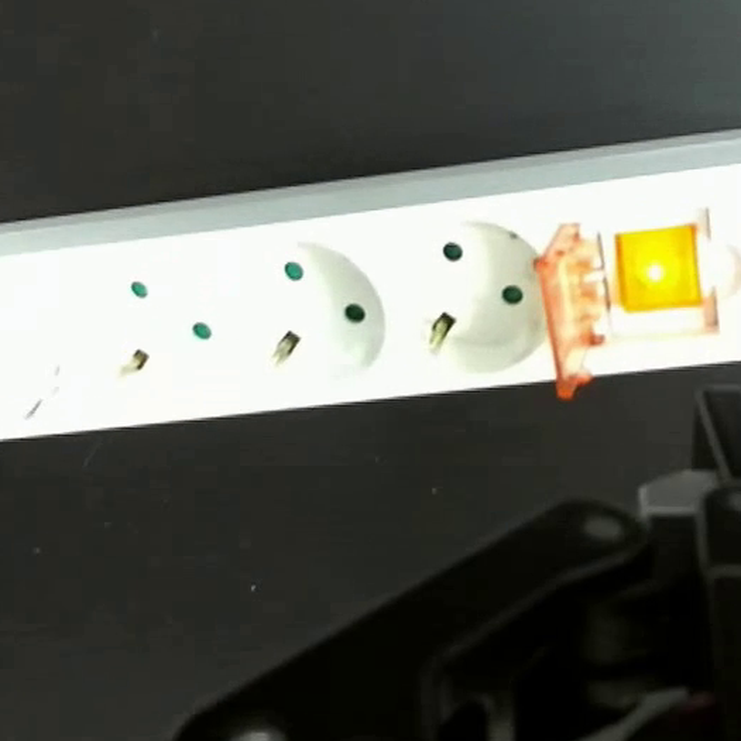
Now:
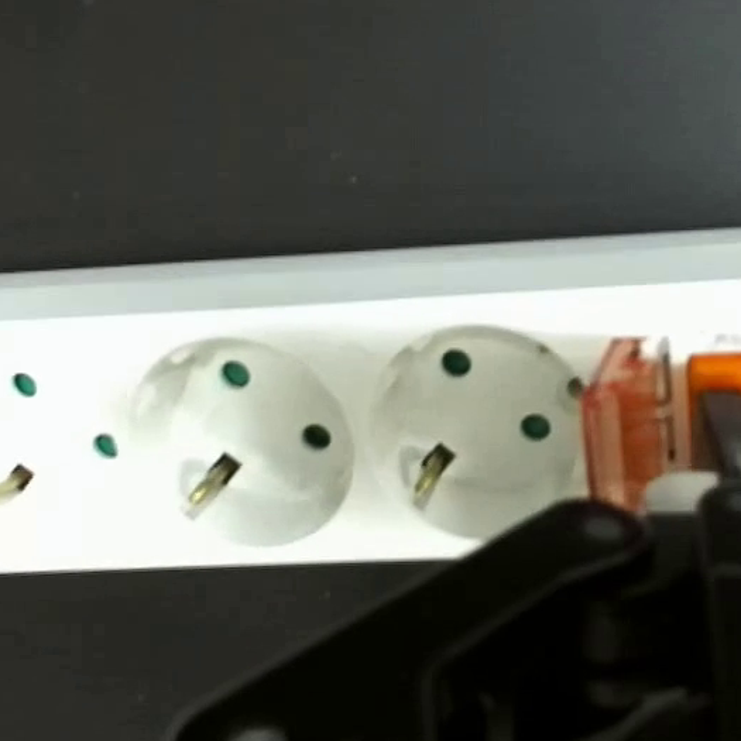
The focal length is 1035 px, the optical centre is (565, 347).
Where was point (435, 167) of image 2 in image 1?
[425, 107]
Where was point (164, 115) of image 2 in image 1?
[218, 80]
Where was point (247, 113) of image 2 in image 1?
[281, 75]
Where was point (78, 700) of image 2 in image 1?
[193, 515]
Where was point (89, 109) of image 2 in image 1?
[161, 79]
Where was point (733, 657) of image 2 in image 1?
on the gripper
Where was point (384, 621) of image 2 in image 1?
on the gripper
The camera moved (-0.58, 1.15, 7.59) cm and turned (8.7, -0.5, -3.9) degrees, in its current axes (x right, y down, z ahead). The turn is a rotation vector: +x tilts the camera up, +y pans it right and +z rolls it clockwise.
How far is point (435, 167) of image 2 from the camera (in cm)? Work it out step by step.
In image 1: (425, 107)
Lens distortion: small
Without the rotation = (425, 107) rotated by (-8.7, 0.5, 3.9) degrees = (448, 260)
Disparity in y = 260 − 167 = 93 px
Pixels from centre = 260 − 347 = -87 px
Depth = (focal length × move down − pixels from centre × move ahead) ÷ disparity = (1035 × 1.15 − (-87) × 7.59) ÷ 93 = (1190.25 − (-660.33)) ÷ 93 = 1850.58 ÷ 93 = 19.9 cm
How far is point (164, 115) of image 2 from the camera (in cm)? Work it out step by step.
In image 1: (218, 80)
Lens distortion: small
Without the rotation = (218, 80) rotated by (-8.7, 0.5, 3.9) degrees = (251, 221)
Disparity in y = 221 − 115 = 106 px
Pixels from centre = 221 − 347 = -126 px
Depth = (focal length × move down − pixels from centre × move ahead) ÷ disparity = (1035 × 1.15 − (-126) × 7.59) ÷ 106 = (1190.25 − (-956.34)) ÷ 106 = 2146.59 ÷ 106 = 20.3 cm
